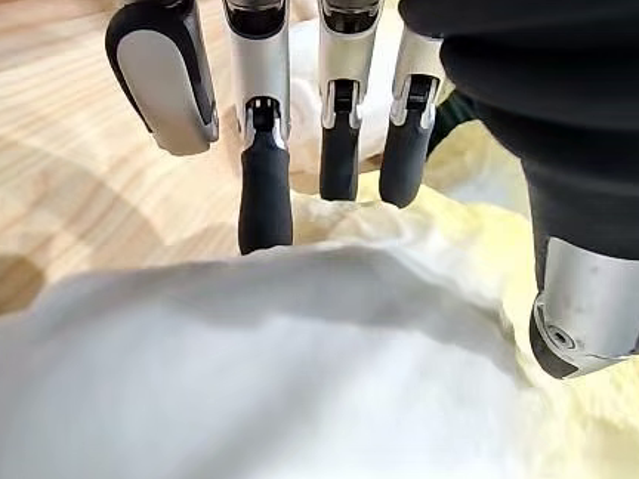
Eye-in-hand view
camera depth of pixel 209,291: 115 mm
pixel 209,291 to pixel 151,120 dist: 45 mm
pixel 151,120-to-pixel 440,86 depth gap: 39 mm
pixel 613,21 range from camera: 45 mm
